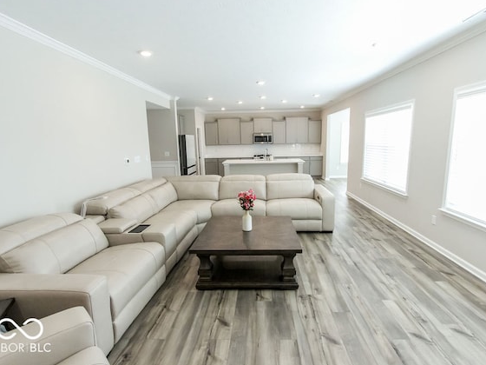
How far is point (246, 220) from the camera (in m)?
2.900
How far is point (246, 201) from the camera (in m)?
2.902
